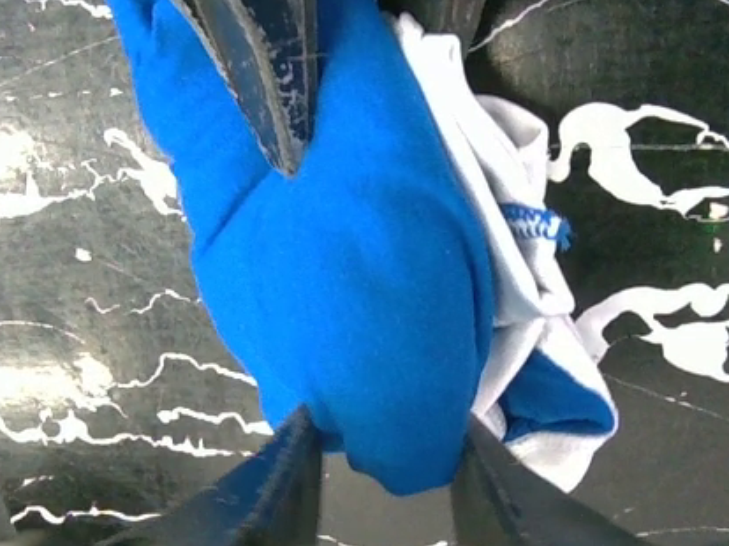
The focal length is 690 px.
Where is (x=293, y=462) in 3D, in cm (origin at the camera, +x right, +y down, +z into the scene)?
(-1.1, 3.0, 10.9)

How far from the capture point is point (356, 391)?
0.105 meters

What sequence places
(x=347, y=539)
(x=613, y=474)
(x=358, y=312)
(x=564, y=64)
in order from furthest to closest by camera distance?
(x=347, y=539), (x=613, y=474), (x=564, y=64), (x=358, y=312)

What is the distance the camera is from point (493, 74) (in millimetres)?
142

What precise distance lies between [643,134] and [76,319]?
145 millimetres

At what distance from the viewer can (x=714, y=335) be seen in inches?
5.78

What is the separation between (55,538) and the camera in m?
0.212

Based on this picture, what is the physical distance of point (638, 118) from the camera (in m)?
0.138

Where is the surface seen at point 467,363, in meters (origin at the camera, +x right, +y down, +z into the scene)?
(0.016, 0.014, 0.108)

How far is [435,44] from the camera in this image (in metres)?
0.111

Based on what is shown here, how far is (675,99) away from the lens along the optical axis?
0.444 ft

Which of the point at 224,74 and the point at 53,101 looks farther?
the point at 53,101

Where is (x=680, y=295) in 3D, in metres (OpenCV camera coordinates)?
(0.068, 0.005, 0.146)

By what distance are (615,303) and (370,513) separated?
8.6 cm

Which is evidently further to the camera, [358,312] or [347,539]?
[347,539]

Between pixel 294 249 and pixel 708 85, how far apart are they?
0.087 metres

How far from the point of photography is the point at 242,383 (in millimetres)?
178

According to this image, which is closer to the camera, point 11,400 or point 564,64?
point 564,64

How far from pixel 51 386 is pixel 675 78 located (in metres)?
0.173

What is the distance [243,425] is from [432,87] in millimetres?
108

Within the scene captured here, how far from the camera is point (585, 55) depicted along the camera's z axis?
0.448 feet

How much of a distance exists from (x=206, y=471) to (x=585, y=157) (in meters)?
0.128

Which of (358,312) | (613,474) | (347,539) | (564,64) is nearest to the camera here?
(358,312)
